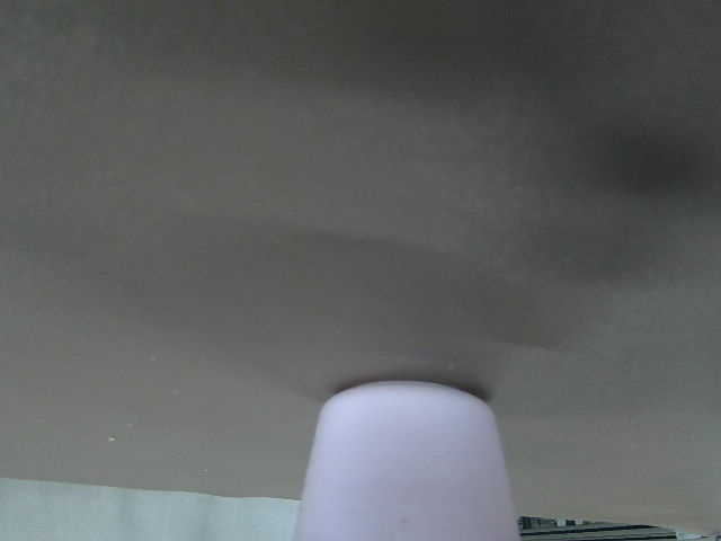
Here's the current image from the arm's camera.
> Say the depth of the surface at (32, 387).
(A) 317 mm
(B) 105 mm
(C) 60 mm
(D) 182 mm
(D) 182 mm
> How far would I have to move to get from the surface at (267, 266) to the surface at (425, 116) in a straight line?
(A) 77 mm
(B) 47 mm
(B) 47 mm
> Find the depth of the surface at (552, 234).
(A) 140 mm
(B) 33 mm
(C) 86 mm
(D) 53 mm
(C) 86 mm
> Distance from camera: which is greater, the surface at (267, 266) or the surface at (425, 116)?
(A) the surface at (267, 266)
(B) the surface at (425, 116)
(A) the surface at (267, 266)
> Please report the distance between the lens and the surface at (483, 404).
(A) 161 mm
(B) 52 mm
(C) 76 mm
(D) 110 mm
(A) 161 mm
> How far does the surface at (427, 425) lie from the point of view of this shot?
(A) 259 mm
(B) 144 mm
(B) 144 mm
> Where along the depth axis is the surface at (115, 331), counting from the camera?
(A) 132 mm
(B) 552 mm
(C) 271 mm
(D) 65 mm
(A) 132 mm
